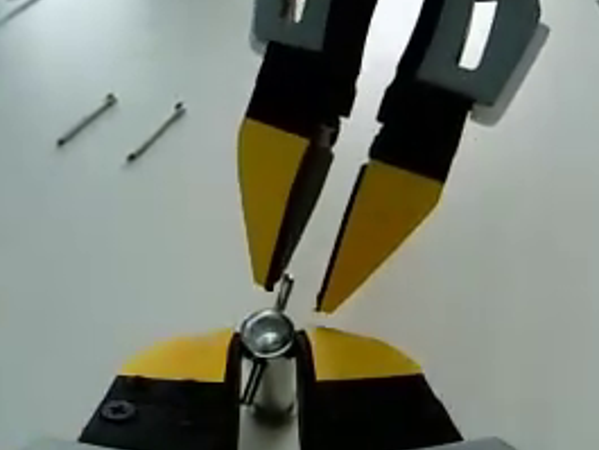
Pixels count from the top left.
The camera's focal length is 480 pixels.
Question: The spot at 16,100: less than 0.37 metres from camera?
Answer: yep

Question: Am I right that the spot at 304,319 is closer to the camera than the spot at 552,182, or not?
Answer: yep

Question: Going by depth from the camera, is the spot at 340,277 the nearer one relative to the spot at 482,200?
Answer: yep

